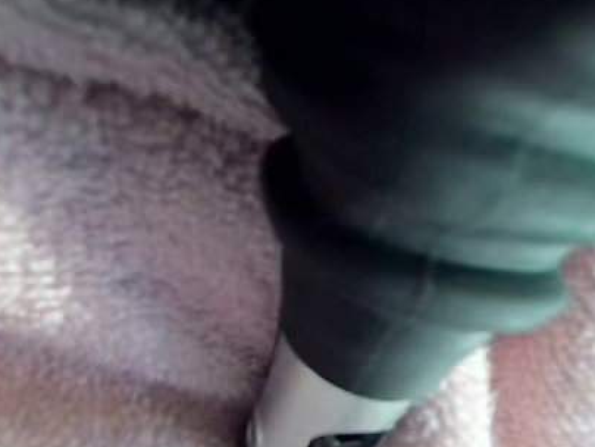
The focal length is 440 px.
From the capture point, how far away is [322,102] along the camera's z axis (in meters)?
0.067

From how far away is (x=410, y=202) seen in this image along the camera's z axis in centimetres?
6.4

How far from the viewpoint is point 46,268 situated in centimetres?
8.0

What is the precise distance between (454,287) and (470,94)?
2.7 centimetres

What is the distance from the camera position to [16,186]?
0.265 feet

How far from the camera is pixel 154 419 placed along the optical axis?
0.259 ft

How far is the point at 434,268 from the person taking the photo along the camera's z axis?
2.63 inches

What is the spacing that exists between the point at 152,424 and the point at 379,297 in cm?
4.8

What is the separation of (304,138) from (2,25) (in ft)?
0.186

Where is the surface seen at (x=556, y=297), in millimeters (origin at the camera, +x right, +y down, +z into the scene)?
(42, 12, 73)

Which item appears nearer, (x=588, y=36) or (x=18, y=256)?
(x=588, y=36)

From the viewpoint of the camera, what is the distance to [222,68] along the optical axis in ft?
0.269

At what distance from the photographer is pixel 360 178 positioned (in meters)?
0.065

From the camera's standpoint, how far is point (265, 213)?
0.084m

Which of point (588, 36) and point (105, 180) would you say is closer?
point (588, 36)

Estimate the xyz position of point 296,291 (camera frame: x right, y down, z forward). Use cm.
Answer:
(0.0, 1.2, 7.6)

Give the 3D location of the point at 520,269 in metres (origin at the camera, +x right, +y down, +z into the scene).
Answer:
(0.036, 0.008, 0.072)

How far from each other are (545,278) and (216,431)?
6.6cm

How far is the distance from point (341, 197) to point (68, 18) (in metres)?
0.056

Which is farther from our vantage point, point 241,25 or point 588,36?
point 241,25
